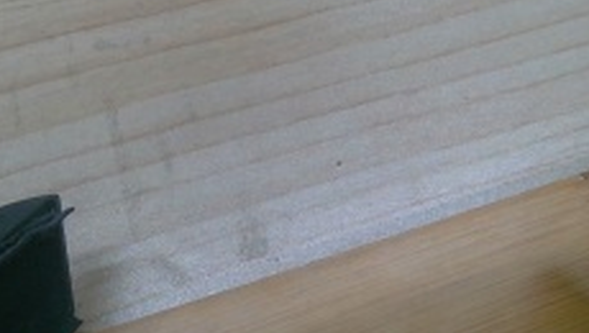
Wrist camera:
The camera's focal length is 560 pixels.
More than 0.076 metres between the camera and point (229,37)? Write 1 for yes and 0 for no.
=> 1
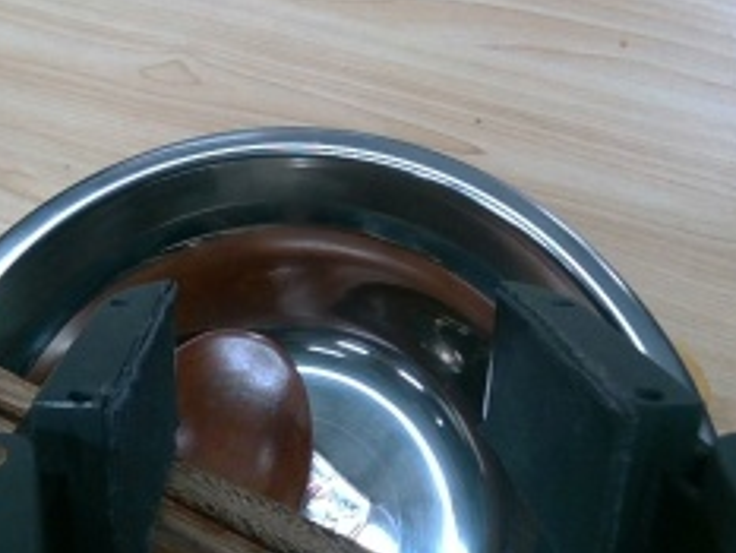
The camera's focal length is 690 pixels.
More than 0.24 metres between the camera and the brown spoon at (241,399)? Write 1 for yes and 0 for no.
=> 0
